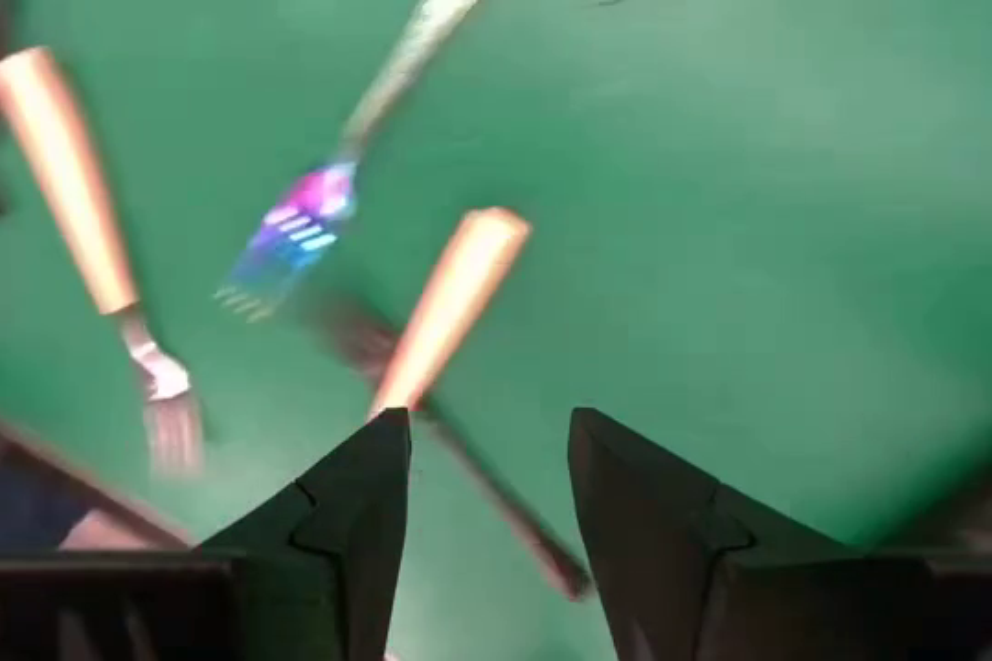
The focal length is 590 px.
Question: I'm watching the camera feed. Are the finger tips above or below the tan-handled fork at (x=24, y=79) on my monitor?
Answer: Below

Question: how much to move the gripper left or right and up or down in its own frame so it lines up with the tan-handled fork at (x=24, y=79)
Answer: Left 0.180 m, up 0.069 m

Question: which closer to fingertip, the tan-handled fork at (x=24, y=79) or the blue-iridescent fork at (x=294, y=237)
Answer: The blue-iridescent fork

